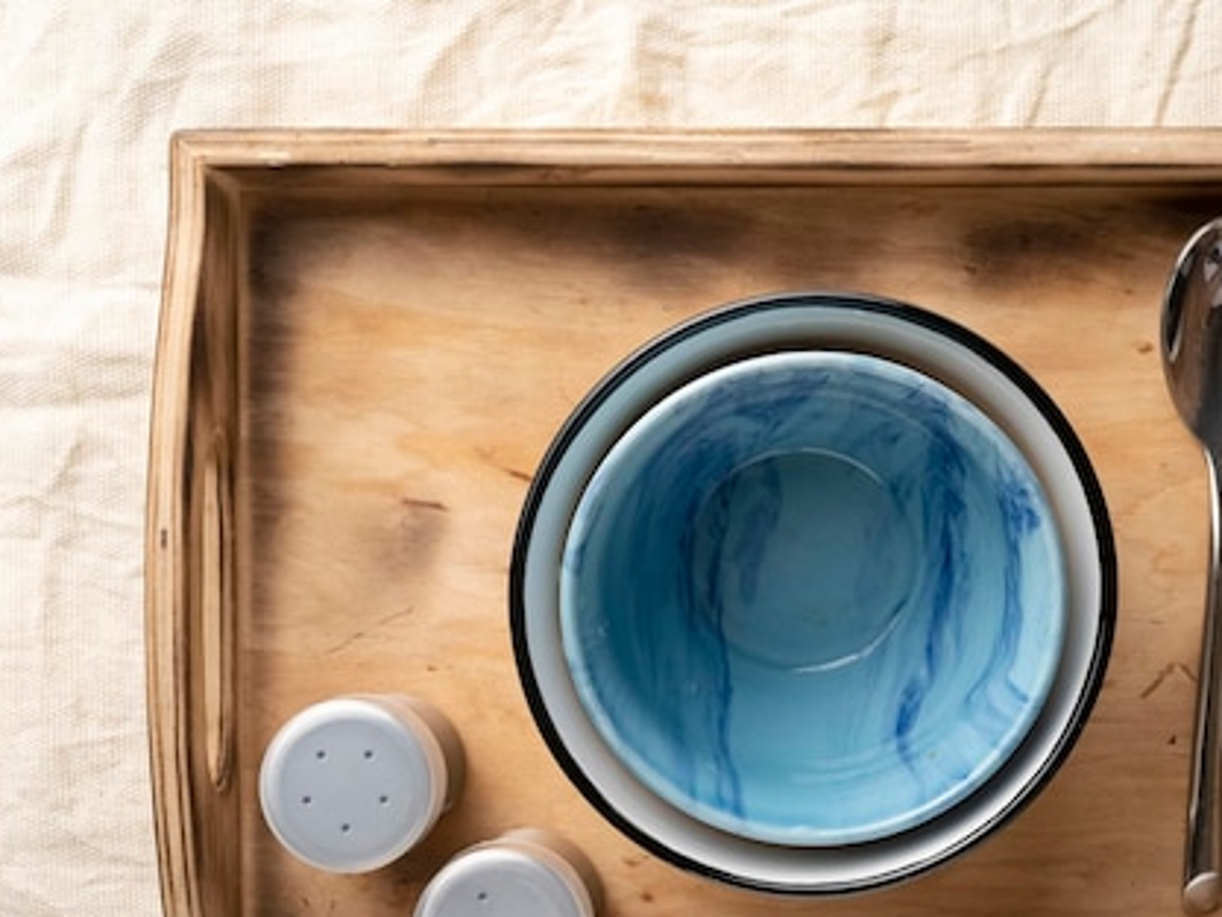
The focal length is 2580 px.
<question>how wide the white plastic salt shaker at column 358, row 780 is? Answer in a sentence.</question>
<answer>I'd say 4.5 centimetres.</answer>
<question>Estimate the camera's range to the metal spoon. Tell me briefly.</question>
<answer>67.9 centimetres or so.</answer>
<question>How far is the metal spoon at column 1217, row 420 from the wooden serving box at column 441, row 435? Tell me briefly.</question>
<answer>Looks like 20.5 centimetres.</answer>
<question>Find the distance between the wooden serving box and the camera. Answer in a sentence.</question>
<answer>The wooden serving box sits about 68.0 centimetres away.</answer>
